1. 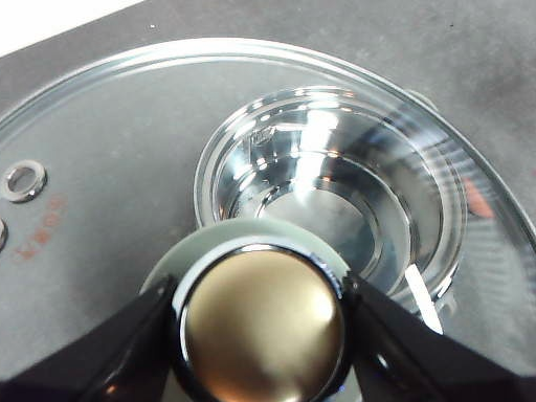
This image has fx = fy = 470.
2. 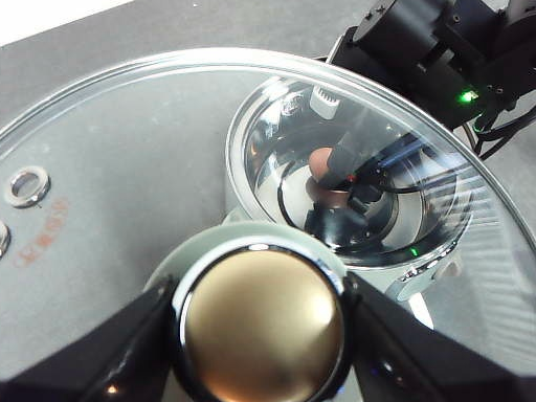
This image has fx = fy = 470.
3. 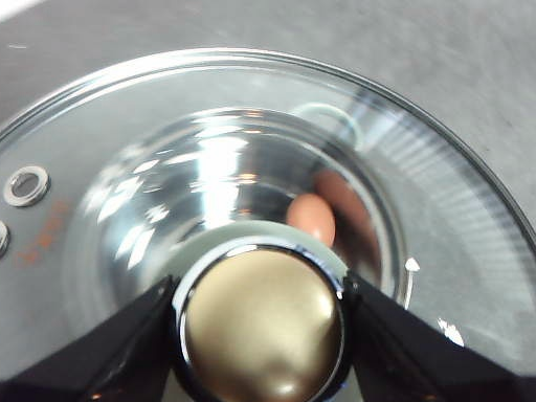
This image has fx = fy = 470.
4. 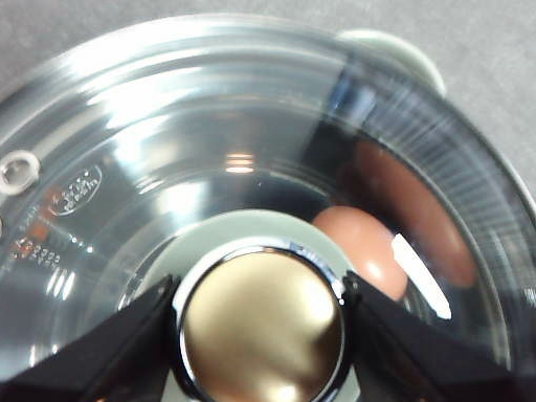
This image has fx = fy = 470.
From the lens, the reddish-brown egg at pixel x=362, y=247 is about 0.235 m away.
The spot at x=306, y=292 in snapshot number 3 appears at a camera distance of 0.109 m.
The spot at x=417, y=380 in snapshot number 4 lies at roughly 0.086 m from the camera.
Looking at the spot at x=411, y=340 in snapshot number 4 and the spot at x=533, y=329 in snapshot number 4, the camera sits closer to the spot at x=411, y=340 in snapshot number 4.
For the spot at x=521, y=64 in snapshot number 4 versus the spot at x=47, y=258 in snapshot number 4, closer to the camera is the spot at x=47, y=258 in snapshot number 4.
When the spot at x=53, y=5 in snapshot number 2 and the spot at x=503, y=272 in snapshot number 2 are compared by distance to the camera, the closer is the spot at x=503, y=272 in snapshot number 2.
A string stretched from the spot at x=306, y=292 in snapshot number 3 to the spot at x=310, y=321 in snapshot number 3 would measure 0.007 m.
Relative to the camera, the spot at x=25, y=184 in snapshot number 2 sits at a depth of 0.251 m.
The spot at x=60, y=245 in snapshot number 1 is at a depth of 0.529 m.
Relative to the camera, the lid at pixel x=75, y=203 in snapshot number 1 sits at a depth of 0.551 m.
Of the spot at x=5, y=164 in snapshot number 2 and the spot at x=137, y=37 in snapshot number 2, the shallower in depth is the spot at x=5, y=164 in snapshot number 2.
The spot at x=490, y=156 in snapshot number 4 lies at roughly 0.197 m from the camera.
